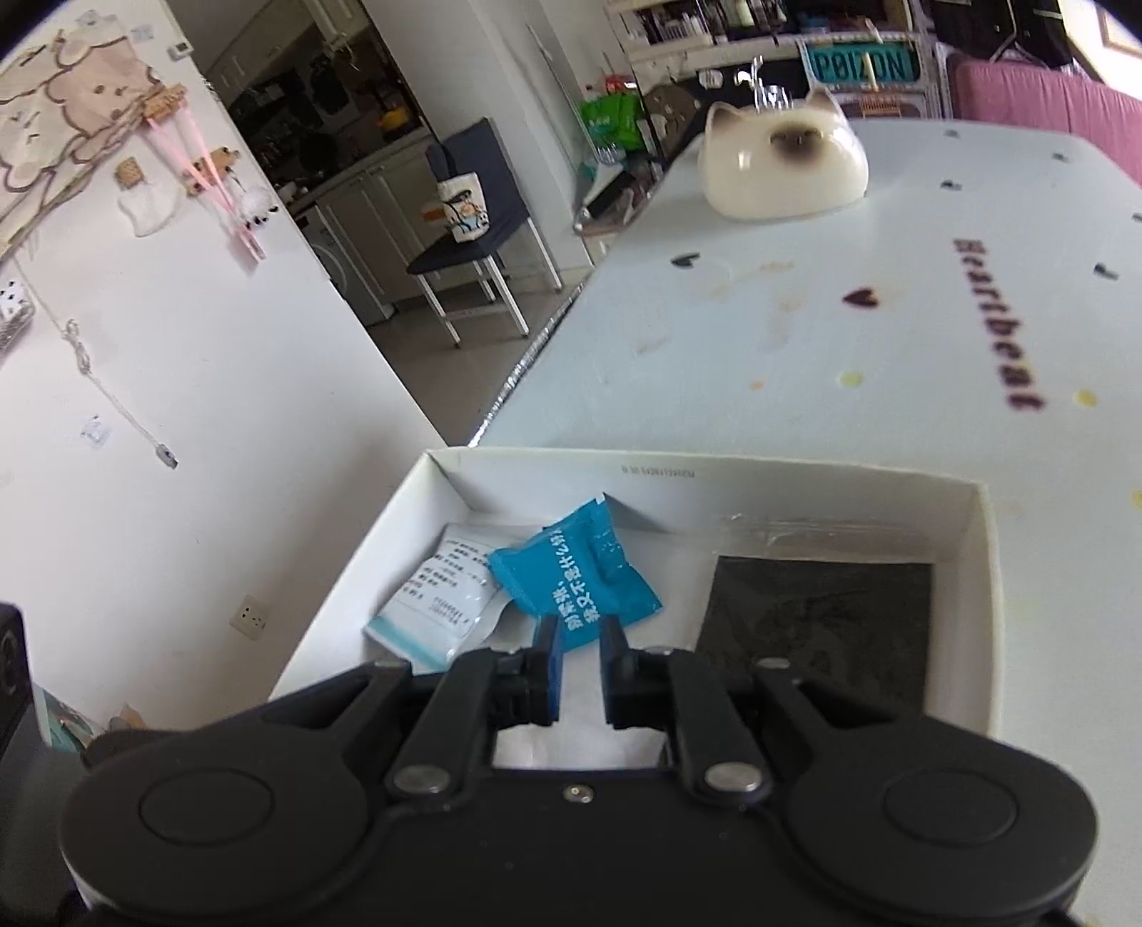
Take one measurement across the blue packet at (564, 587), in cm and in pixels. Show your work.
Physical size ≈ 5.2 cm
Edge pixels: (521, 611), (625, 555)
Size in pixels = sqrt((625 - 521)^2 + (611 - 555)^2) = 118 px
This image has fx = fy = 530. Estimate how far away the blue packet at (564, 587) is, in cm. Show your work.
Distance from the camera = focal length * physical size / size in pixels = 530 * 5.2 / 118 = 23.4 cm
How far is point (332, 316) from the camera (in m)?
1.14
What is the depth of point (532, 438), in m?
0.34
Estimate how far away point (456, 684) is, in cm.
8.7
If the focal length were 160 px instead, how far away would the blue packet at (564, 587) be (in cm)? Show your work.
Distance from the camera = focal length * physical size / size in pixels = 160 * 5.2 / 118 = 7.1 cm
